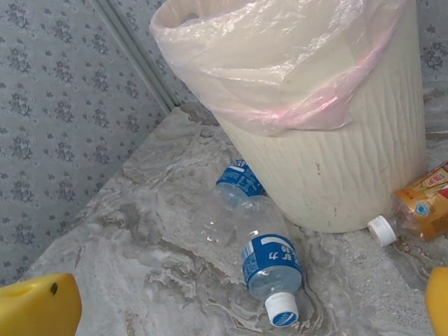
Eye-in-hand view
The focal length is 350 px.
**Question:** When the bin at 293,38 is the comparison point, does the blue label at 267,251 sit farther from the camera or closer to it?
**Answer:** Farther

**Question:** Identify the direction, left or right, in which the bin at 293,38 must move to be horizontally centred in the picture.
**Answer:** Left

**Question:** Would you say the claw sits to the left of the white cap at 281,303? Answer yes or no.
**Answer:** Yes

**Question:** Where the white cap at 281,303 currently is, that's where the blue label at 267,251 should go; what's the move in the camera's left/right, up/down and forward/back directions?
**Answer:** Right by 1.2 centimeters / down by 4.4 centimeters / back by 3.3 centimeters

